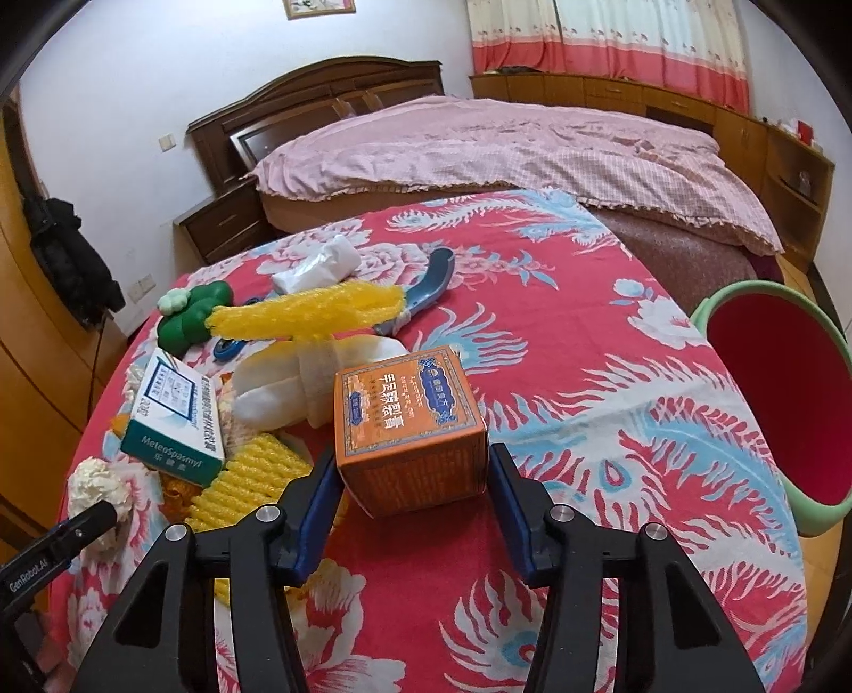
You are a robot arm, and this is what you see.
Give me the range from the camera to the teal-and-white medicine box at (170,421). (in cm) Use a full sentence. In this image, the depth of the teal-and-white medicine box at (170,421) is roughly 11.3 cm.
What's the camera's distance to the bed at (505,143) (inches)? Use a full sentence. The z-distance from the camera to the bed at (505,143) is 26.9 in.
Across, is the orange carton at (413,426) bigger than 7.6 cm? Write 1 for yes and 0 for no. 0
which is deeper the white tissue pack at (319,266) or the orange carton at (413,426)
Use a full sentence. Comparing the orange carton at (413,426) and the white tissue pack at (319,266), the more distant object is the white tissue pack.
